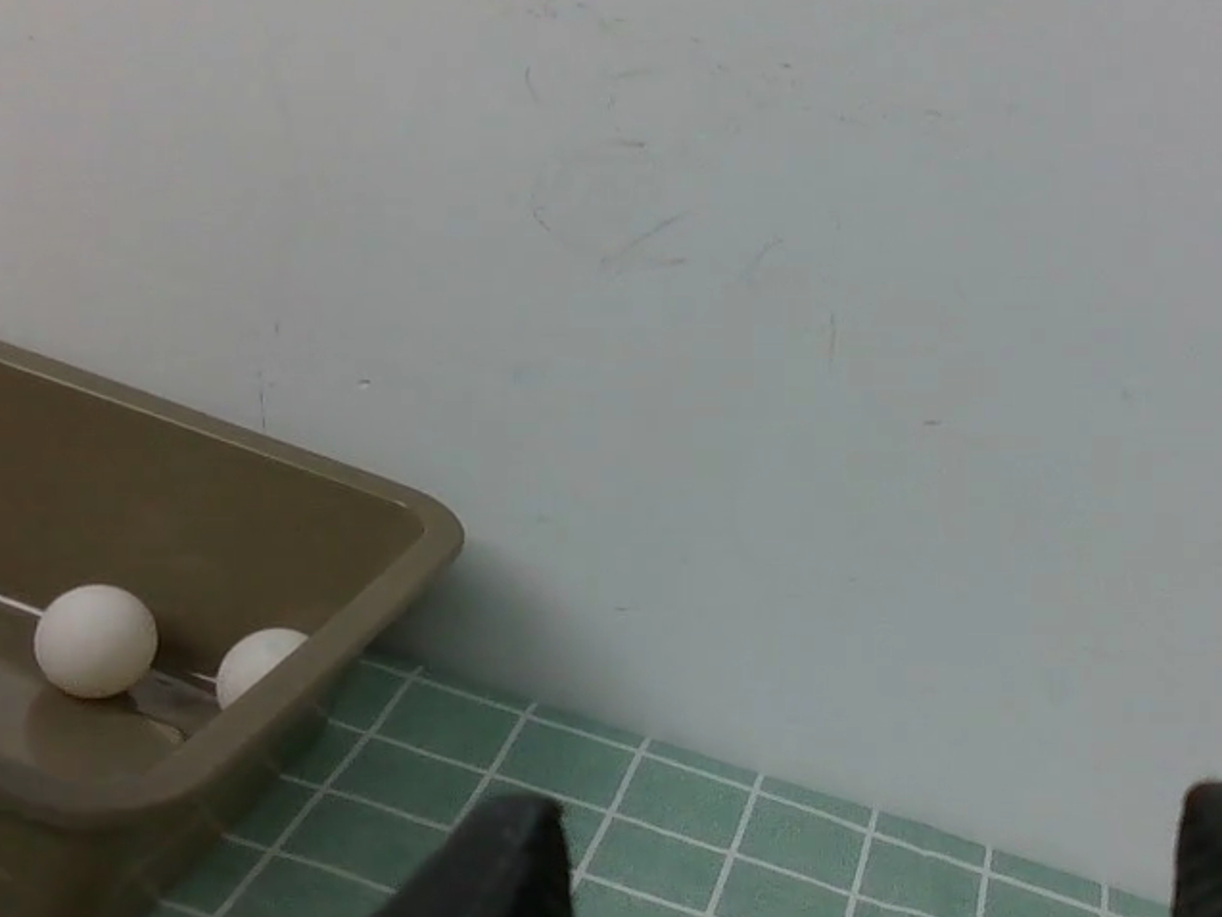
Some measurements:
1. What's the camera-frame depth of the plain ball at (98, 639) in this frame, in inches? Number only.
24.3
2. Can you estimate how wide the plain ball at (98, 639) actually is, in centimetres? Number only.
4.0
